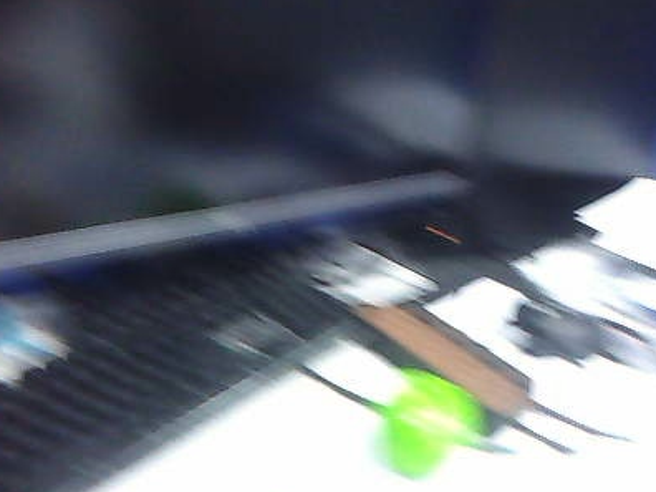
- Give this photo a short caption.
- Blurry view of a cluttered surface
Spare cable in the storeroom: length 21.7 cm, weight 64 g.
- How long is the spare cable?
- The spare cable is 21.7 cm long.
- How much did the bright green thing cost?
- I can't tell its price from the photo.
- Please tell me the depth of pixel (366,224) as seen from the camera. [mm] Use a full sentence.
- Looking through the camera, pixel (366,224) is about 1050 millimetres away.
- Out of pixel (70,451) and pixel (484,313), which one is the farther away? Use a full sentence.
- Measured from the camera, the farther of pixel (70,451) and pixel (484,313) is pixel (484,313).
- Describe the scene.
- The photo is tilted and strongly motion-blurred, showing a bright white surface beside a dark, ridged area. A bright green rounded thing sits near a long brown piece, with white and dark shapes scattered to the right. A pale grey bar crosses the left side, and the background is dark.
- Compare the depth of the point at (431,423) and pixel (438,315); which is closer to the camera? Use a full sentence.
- Looking at the point at (431,423) and pixel (438,315), what sits nearer the lens is the point at (431,423).
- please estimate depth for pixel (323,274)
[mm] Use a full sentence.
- The range from the camera to pixel (323,274) is 914 millimetres.
